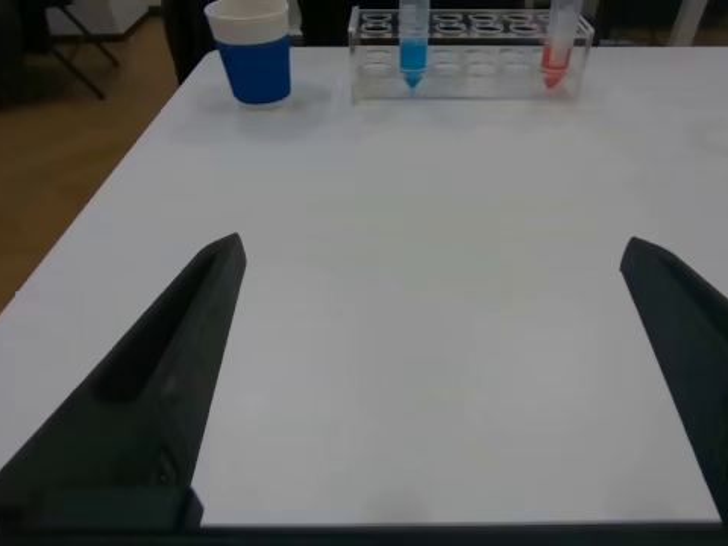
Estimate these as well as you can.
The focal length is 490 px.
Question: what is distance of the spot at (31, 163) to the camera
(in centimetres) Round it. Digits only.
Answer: 188

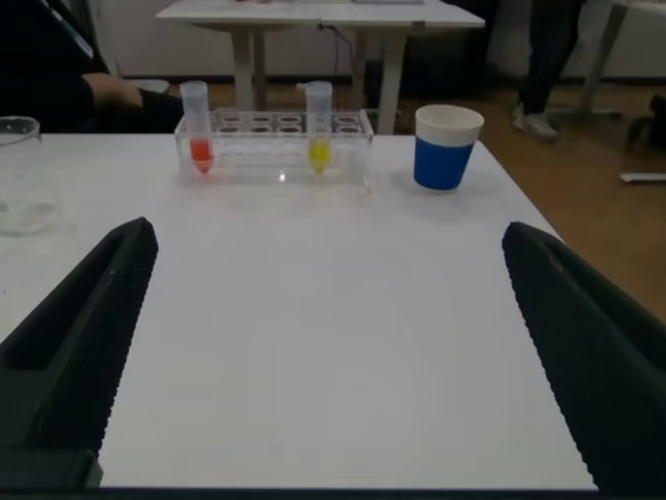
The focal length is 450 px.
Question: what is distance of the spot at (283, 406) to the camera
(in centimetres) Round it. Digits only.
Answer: 32

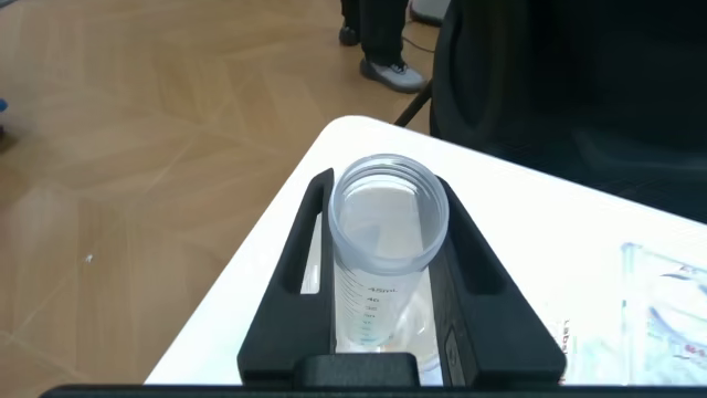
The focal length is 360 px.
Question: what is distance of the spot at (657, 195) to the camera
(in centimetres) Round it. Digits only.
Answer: 38

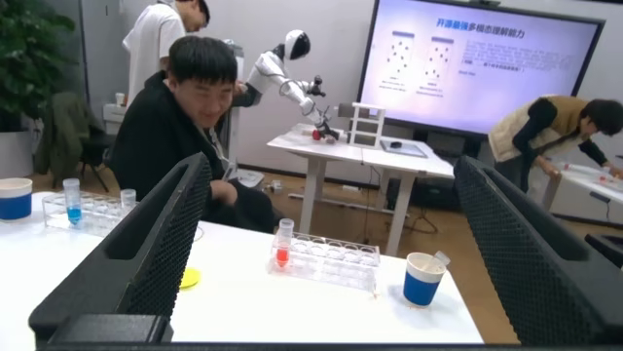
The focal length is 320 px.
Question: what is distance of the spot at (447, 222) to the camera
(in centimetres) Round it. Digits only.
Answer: 305

